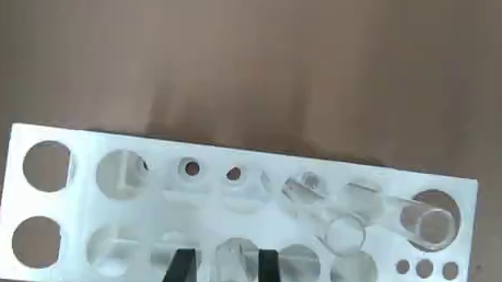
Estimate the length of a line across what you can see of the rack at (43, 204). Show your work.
Real size ≈ 22.2 cm
Edges: (0, 208), (468, 266)
Size in the image = √((468 − 0)² + (266 − 208)²) = 472 px
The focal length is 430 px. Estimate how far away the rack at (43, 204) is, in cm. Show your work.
Distance = focal length × real size / size in the image = 430 × 22.2 / 472 = 20.2 cm
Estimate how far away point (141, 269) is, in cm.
19.3
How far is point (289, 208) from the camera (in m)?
0.199
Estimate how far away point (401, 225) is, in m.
0.199
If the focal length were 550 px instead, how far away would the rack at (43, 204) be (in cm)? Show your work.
Distance = focal length × real size / size in the image = 550 × 22.2 / 472 = 25.9 cm
